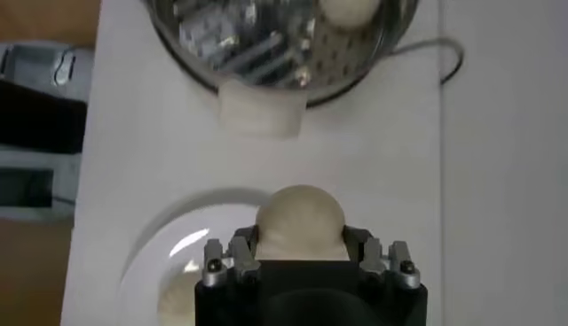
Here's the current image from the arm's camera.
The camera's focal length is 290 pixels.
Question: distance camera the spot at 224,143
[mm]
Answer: about 470 millimetres

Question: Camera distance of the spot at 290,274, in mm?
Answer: about 152 millimetres

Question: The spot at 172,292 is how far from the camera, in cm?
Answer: about 41.9 centimetres

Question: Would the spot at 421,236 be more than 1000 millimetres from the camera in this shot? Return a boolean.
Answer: false

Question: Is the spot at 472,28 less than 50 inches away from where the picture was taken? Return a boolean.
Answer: true

